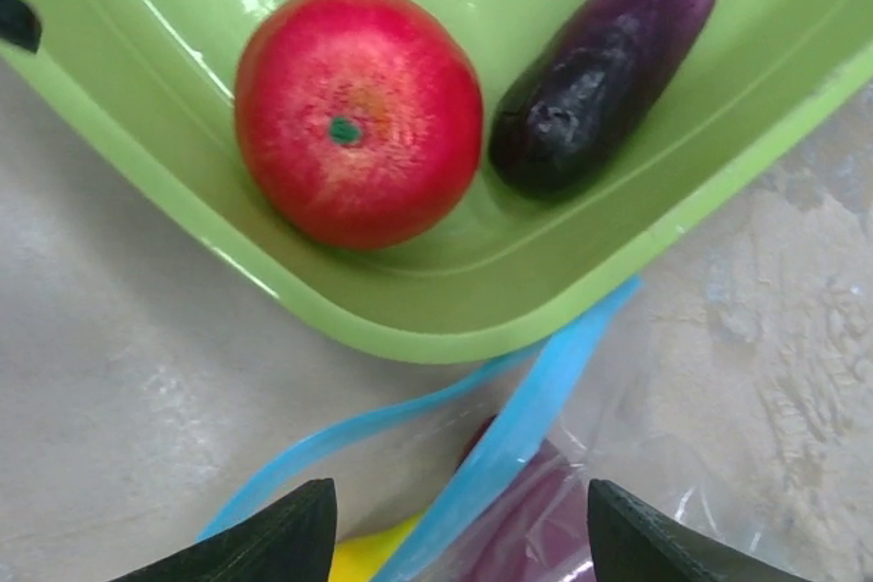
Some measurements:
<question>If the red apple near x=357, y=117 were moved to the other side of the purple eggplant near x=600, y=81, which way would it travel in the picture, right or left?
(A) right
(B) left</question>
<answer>(A) right</answer>
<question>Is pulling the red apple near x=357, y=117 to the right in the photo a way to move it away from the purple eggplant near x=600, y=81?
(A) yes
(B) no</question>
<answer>(B) no</answer>
